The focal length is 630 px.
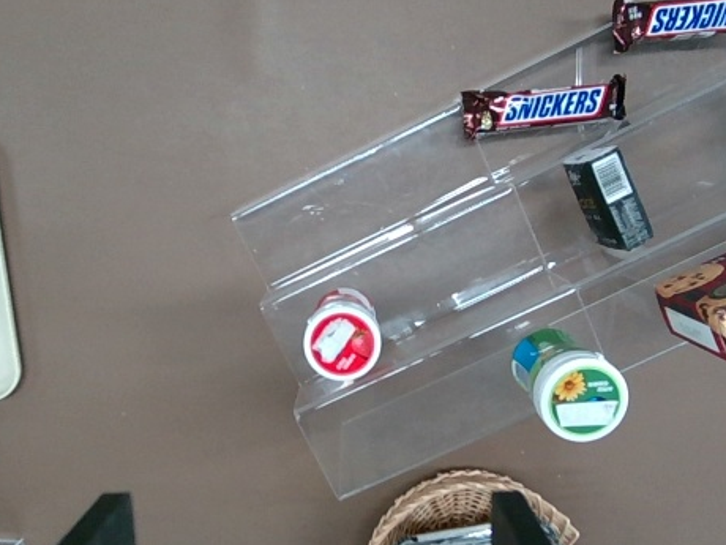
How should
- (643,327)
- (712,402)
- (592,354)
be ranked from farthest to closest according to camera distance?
(712,402), (643,327), (592,354)

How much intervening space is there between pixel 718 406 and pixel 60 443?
2.085 feet

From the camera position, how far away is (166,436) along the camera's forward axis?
608mm

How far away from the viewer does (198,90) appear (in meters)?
0.558

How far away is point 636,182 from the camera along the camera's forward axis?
0.565 m

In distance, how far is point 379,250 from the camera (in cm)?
57.3

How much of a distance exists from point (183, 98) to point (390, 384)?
0.319 m

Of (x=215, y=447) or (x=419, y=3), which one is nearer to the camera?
(x=419, y=3)

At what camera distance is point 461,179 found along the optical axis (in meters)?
0.566

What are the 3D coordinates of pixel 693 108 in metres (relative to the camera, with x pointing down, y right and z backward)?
(-0.143, 0.289, -0.555)

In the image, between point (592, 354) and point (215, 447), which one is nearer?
point (592, 354)

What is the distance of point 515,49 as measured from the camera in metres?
0.552

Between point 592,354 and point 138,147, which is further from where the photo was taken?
point 138,147

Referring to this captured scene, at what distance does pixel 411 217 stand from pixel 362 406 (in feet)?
0.587

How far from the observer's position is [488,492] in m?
0.600

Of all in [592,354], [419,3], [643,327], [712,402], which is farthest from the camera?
[712,402]

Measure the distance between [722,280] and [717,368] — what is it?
0.816 ft

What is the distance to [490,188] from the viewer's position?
0.566 metres

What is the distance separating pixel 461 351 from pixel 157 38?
0.387m

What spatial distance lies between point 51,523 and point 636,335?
1.903 ft

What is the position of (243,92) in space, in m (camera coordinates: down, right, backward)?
(-0.160, -0.106, -0.558)

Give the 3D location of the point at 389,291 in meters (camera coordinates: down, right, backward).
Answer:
(0.018, 0.024, -0.584)

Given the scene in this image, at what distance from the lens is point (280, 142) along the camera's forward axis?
564 millimetres
